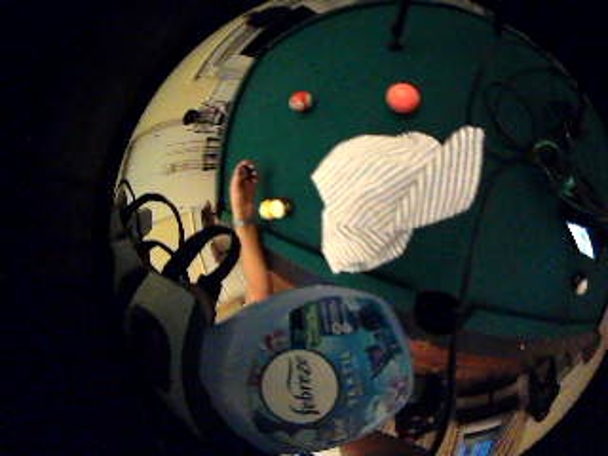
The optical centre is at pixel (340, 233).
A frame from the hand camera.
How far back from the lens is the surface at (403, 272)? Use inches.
10.7 in
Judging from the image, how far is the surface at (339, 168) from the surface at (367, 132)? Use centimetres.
11.0 cm
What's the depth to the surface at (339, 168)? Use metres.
0.228 m
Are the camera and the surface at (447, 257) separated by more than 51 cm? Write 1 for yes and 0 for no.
0
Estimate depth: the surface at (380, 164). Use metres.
0.188 m
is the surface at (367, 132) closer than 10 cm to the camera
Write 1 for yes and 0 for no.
0
